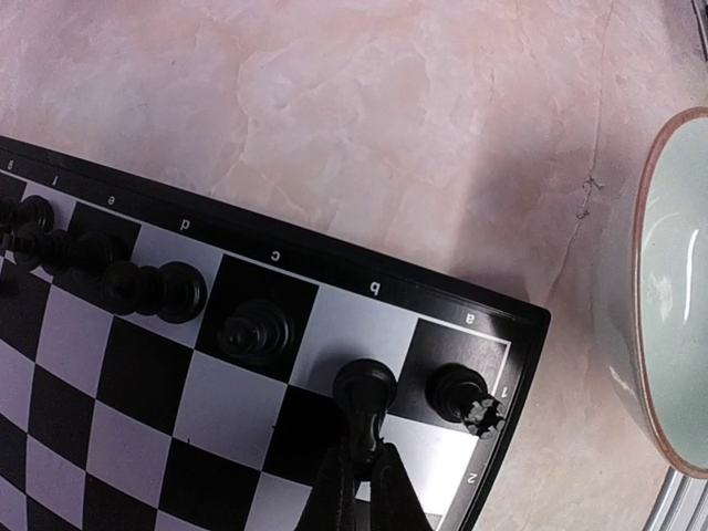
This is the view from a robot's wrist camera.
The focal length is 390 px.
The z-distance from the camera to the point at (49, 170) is 116 mm.
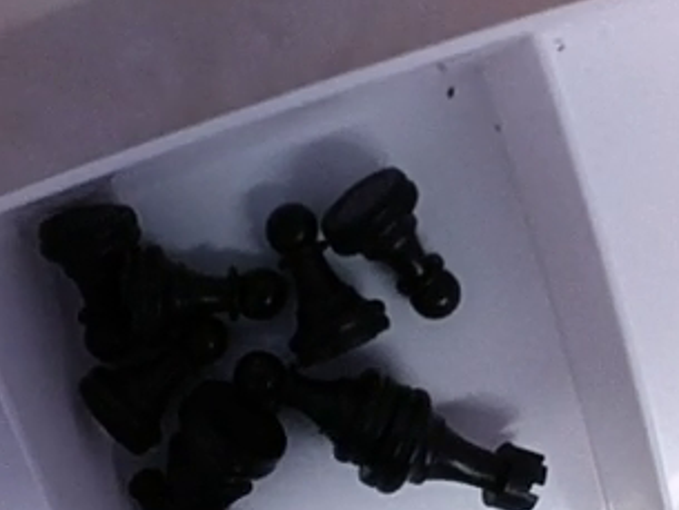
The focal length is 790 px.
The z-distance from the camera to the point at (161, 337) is 119 mm.
